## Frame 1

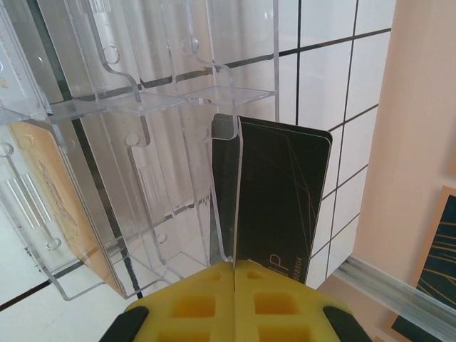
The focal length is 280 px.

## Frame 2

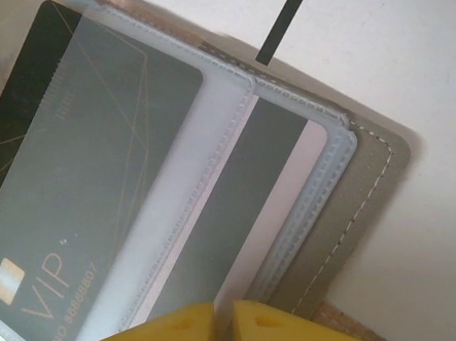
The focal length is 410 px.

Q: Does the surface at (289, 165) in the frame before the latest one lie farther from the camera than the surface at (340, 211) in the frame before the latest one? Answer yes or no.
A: no
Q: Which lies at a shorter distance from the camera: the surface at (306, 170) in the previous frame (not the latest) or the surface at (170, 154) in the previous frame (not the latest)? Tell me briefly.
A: The surface at (306, 170) in the previous frame (not the latest), I think.
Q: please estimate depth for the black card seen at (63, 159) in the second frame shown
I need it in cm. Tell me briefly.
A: It's roughly 10.7 centimetres from the lens.
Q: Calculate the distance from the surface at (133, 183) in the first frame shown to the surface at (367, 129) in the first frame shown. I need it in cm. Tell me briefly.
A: Around 36.1 centimetres, point to point.
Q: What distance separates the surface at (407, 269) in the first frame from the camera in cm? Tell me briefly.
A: Roughly 51.0 centimetres.
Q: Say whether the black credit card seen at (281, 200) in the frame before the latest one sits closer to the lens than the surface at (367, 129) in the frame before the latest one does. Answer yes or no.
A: yes
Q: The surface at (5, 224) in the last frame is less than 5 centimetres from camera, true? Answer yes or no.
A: no
